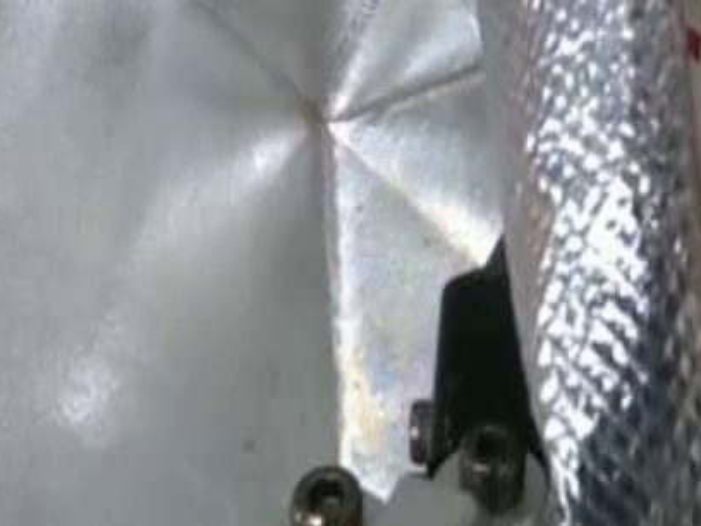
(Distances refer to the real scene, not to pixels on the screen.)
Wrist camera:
The straight-line distance between the point at (4, 109) and the point at (107, 198) is 3.2 centimetres.
The straight-line distance between the point at (207, 117) and the point at (126, 162) is 2.6 centimetres.
As the crow flies, the point at (107, 148) to the point at (74, 126) is 1.0 centimetres.
From the lens, the point at (107, 198) is about 25.2 centimetres away.
The point at (4, 109) is at a depth of 23.8 centimetres.
